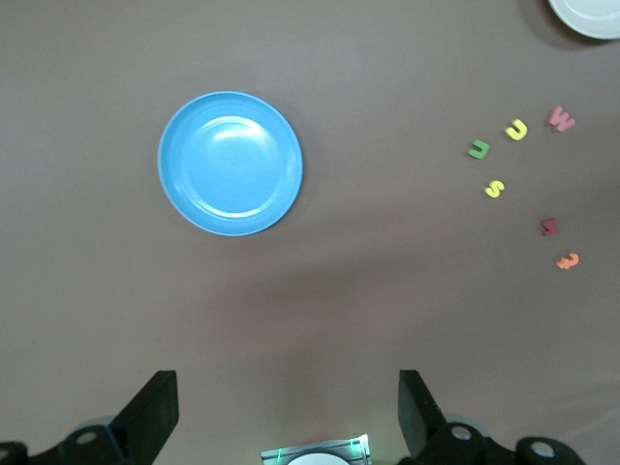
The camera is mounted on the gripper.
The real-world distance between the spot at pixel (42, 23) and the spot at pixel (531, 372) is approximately 906 millimeters.
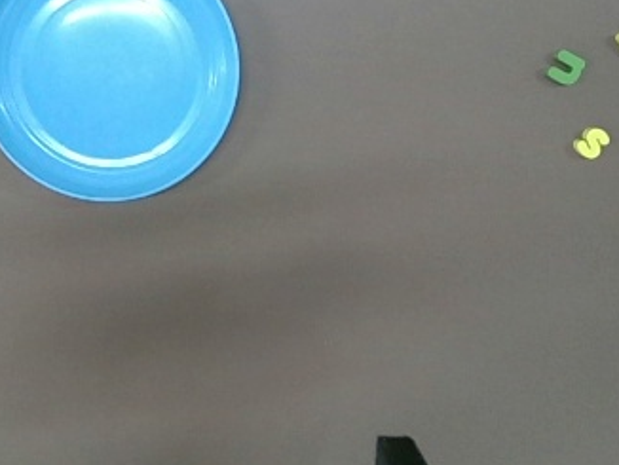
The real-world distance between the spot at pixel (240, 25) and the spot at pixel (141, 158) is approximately 127 millimeters.
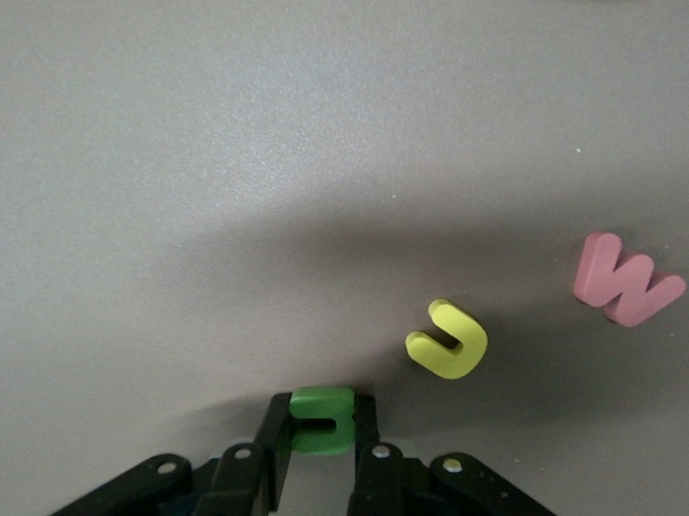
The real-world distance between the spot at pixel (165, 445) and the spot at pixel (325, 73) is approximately 148 millimeters.
